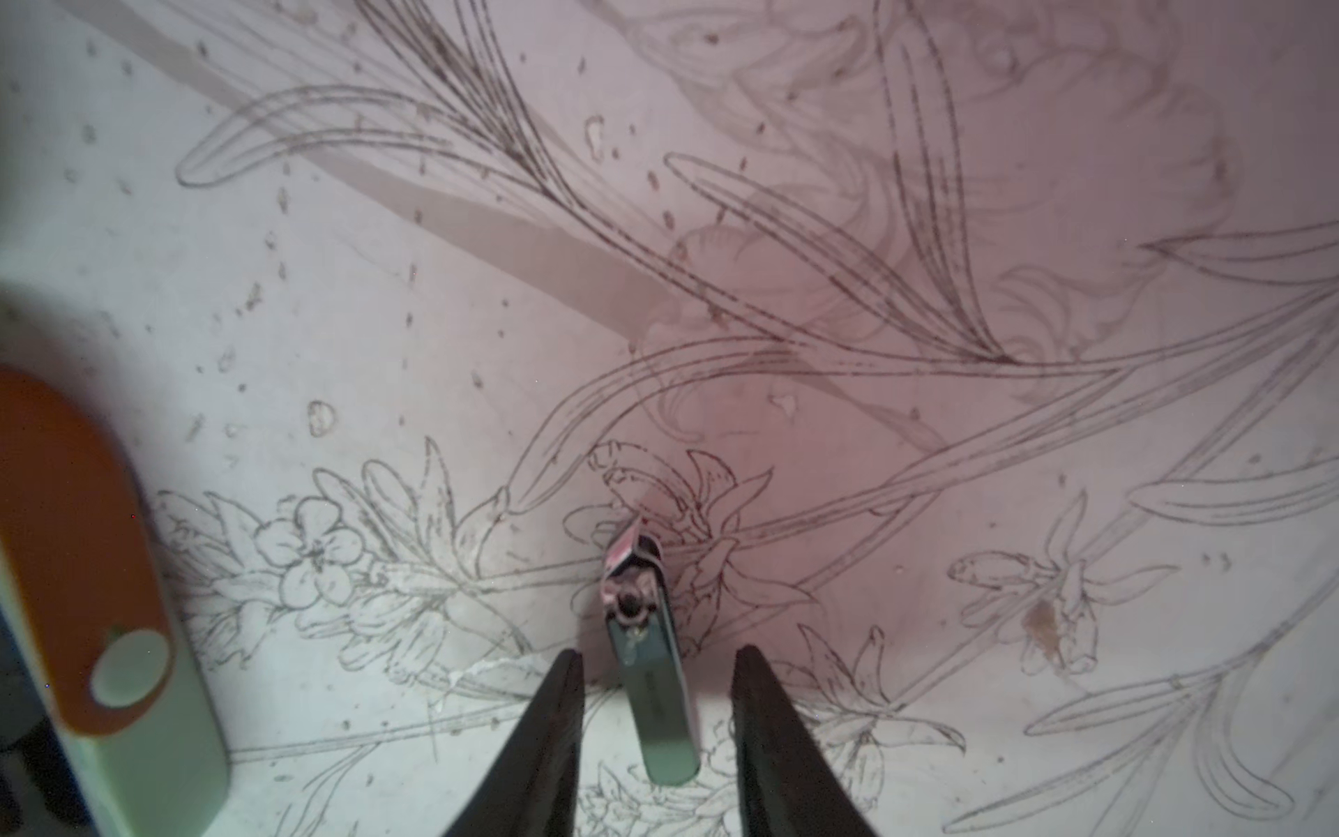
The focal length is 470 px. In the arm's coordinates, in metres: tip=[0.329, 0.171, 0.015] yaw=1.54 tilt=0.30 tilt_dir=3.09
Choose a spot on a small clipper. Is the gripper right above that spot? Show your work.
Small clipper: pixel (652, 681)
Going straight down, the gripper lands at: (662, 677)
Error right in the image ≈ -0.002 m
Error up in the image ≈ 0.003 m
Image right, in the arm's axes = (cos(yaw), sin(yaw)) = (cos(1.54), sin(1.54)) = (0.031, 1.000)
Image up, in the arm's axes = (-sin(yaw), cos(yaw)) = (-1.000, 0.031)
Move = error right * image right + error up * image up = -0.002 * (0.031, 1.000) + 0.003 * (-1.000, 0.031) = (-0.003, -0.002) m
Target = tip + move = (0.329, 0.171) + (-0.003, -0.002) = (0.326, 0.169) m
Length of the move = sqrt((-0.003)^2 + (-0.002)^2) = 0.004 m
Lined up (within 0.02 m)? 0.004 < 0.02, so yes
